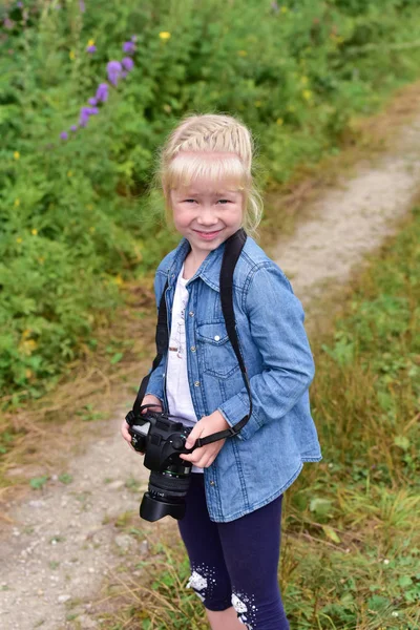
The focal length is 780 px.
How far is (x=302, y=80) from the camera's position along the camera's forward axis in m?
8.16

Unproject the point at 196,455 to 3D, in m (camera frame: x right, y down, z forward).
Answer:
(-0.03, 0.37, 2.06)

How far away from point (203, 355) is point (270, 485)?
405 mm

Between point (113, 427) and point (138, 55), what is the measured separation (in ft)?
11.2

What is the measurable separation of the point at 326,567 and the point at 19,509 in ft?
4.99

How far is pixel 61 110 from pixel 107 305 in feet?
4.62

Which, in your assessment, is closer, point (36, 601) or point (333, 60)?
point (36, 601)

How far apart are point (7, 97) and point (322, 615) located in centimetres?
411

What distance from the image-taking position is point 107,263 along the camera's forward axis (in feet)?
18.1

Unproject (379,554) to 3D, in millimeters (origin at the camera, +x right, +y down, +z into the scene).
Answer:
(702, 993, 3215)

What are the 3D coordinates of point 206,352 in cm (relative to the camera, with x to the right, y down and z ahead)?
(-1, 10, 211)

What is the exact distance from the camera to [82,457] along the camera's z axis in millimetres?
4102

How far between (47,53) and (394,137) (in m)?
4.41

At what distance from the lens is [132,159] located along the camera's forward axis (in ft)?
19.4

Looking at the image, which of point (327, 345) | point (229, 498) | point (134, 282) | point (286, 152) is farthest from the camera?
point (286, 152)

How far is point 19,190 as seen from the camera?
16.0 ft

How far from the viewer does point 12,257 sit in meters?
4.76

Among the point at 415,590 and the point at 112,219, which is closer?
the point at 415,590

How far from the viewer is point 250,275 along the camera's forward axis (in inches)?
79.9

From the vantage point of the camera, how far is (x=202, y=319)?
6.91ft

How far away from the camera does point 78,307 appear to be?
4.83 meters

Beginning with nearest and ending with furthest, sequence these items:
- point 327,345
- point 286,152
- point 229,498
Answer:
point 229,498 → point 327,345 → point 286,152

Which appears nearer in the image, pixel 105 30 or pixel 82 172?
pixel 82 172
